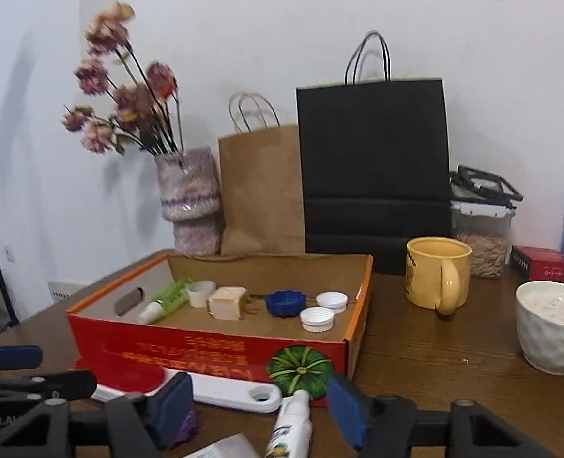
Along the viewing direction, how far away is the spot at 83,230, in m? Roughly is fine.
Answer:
That's 1.10 metres.
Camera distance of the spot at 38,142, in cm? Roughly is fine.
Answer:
Looks like 111 centimetres.
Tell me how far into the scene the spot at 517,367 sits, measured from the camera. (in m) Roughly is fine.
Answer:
I'd say 0.30 metres.
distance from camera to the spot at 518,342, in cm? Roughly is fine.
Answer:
35 centimetres.
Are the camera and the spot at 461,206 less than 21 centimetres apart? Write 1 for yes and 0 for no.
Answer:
0
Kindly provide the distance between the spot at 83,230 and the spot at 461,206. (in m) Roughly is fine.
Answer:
Looks like 1.12 metres.
